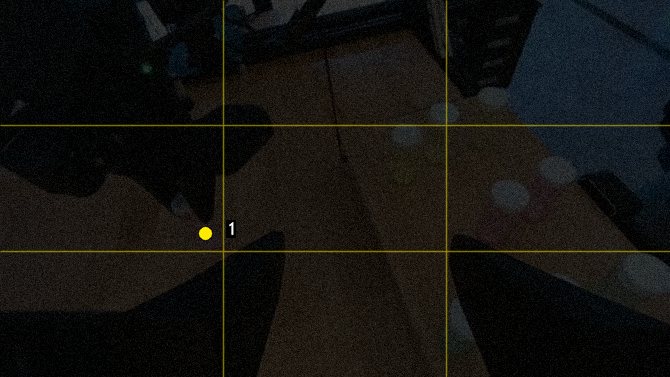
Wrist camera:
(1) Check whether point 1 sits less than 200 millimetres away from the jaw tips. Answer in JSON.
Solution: {"answer": false}
